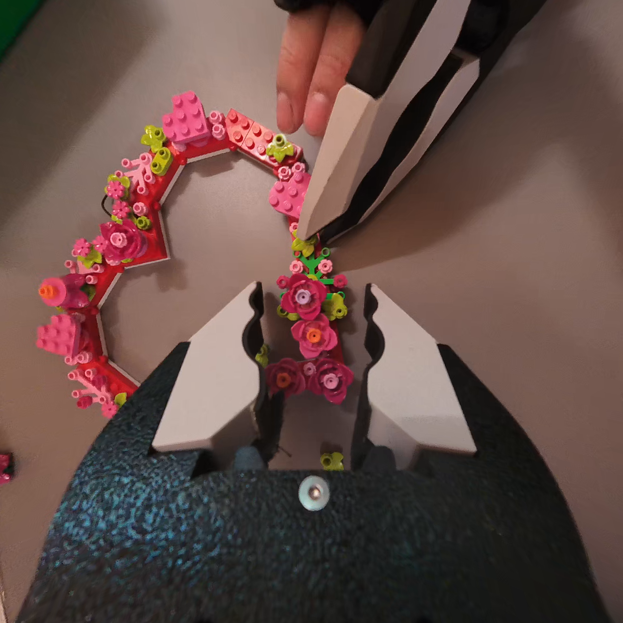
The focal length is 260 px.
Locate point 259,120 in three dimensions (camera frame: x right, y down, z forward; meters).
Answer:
(-0.032, -0.116, 0.159)

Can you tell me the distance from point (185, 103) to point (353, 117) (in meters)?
0.11

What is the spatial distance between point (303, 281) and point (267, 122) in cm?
10.6

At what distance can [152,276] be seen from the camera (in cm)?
16.7

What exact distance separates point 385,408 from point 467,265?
0.394 feet

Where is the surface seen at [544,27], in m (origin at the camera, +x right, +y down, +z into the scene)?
(0.128, -0.156, 0.143)

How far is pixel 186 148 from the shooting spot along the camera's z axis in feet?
0.50

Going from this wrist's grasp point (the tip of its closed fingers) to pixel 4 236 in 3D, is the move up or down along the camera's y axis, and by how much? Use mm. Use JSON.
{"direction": "up", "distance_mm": 35}

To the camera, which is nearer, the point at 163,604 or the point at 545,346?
the point at 163,604

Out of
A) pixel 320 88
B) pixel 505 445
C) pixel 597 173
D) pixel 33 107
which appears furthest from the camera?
pixel 33 107

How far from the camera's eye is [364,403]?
0.07 meters

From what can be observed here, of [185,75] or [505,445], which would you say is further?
[185,75]

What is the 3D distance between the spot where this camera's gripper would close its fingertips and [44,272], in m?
0.18

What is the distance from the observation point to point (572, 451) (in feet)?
0.49

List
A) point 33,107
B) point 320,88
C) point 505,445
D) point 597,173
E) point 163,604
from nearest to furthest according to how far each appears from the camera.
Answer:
1. point 163,604
2. point 505,445
3. point 320,88
4. point 597,173
5. point 33,107

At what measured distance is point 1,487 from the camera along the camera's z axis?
0.593 ft

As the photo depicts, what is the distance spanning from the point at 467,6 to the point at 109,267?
20.0 centimetres

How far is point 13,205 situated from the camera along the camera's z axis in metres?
0.17

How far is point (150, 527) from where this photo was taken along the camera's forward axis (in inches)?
1.77

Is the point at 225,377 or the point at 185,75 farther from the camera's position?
the point at 185,75

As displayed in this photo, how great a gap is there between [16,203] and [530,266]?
32.4 cm

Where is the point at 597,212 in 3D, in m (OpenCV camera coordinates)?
(0.158, -0.055, 0.144)

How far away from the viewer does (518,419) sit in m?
0.15

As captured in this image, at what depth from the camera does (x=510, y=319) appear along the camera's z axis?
0.15 m

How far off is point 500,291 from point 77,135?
0.915ft

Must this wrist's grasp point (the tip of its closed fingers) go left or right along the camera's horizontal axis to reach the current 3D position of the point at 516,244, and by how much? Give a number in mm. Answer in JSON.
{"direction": "right", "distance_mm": 116}

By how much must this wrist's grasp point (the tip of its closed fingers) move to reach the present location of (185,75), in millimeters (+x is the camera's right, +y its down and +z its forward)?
(-78, -130, 9)
